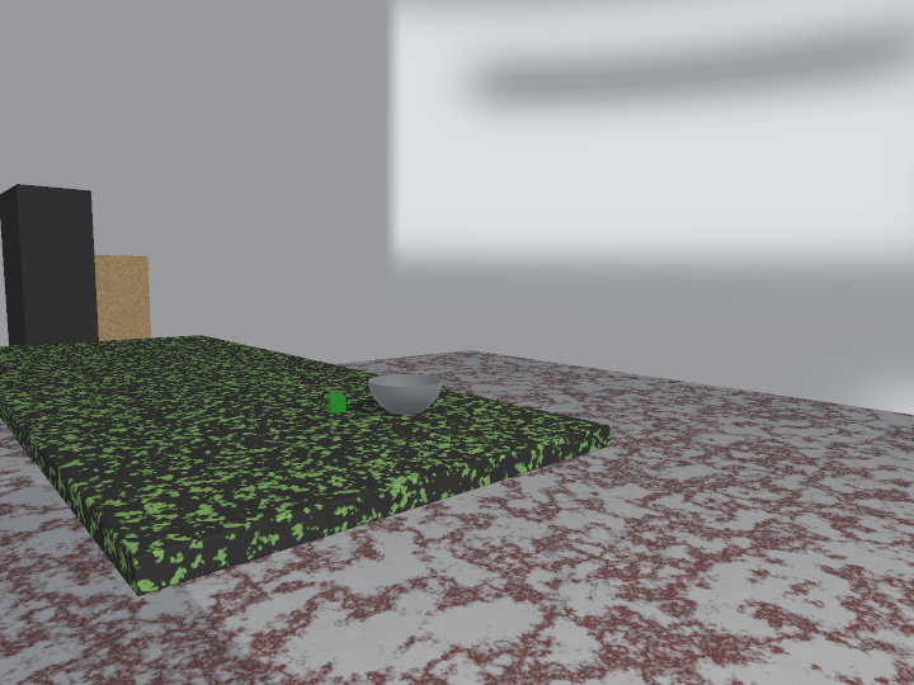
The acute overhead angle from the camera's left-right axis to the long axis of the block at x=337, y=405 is 74°.
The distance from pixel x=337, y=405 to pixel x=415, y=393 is 121 mm.
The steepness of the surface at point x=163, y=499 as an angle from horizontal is 0°.
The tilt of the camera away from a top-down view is 84°.
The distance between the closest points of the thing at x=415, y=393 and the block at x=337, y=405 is 37 mm.
